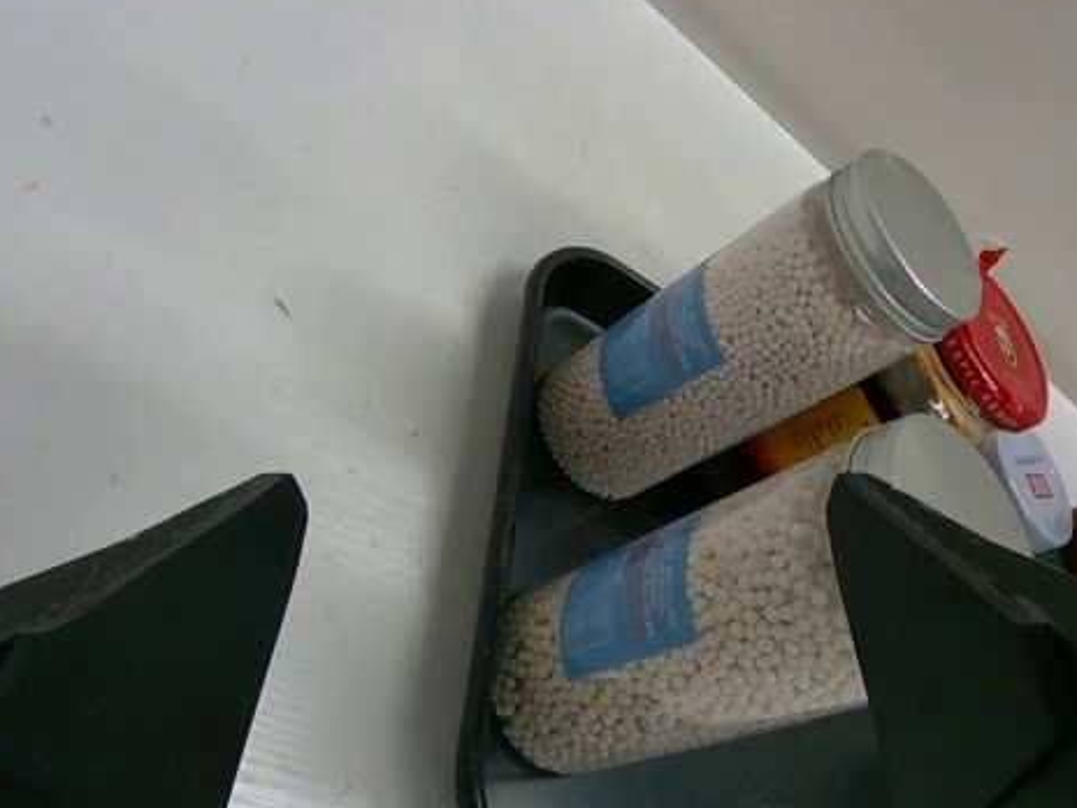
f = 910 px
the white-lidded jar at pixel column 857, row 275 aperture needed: 56 millimeters
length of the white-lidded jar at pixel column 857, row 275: 156 millimeters
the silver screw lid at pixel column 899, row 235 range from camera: 246 millimeters
